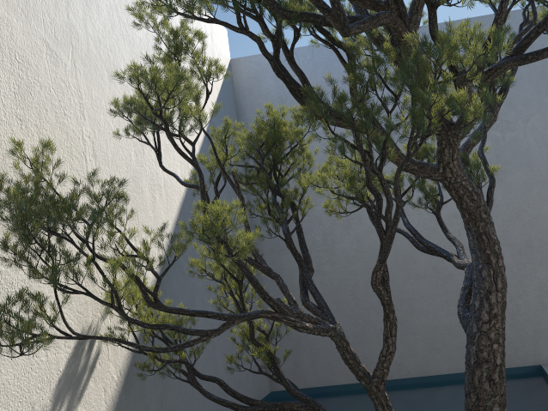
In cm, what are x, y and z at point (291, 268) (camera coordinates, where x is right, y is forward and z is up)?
(14, 616, -52)

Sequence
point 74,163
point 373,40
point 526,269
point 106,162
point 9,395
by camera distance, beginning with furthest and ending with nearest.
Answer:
point 526,269 > point 106,162 > point 74,163 > point 373,40 > point 9,395

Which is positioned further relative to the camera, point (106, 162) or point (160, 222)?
point (160, 222)

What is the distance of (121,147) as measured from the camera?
3.99 m

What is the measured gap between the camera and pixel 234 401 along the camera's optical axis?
5182 millimetres

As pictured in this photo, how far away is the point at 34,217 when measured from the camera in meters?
2.21

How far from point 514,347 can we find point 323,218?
1.81 m

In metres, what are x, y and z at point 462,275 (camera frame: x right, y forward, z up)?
(1.47, 5.84, -0.55)

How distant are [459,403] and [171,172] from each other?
2706 mm

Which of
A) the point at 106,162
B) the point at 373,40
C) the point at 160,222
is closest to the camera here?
the point at 373,40

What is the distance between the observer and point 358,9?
3163mm

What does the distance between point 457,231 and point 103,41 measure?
124 inches

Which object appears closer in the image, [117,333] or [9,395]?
[9,395]

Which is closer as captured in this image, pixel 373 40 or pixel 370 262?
pixel 373 40

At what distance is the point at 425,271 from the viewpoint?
5.91 metres

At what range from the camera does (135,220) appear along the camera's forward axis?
4021 millimetres

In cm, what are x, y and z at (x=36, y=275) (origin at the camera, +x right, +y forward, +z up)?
(-71, 234, -21)

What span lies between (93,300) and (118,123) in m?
1.00

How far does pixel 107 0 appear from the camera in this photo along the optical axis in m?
4.09

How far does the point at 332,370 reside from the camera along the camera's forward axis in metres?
6.04

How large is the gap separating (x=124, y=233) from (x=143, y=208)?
4.81 feet

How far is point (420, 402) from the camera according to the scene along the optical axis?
5.12 m

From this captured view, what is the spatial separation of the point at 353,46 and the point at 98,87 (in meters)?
1.60
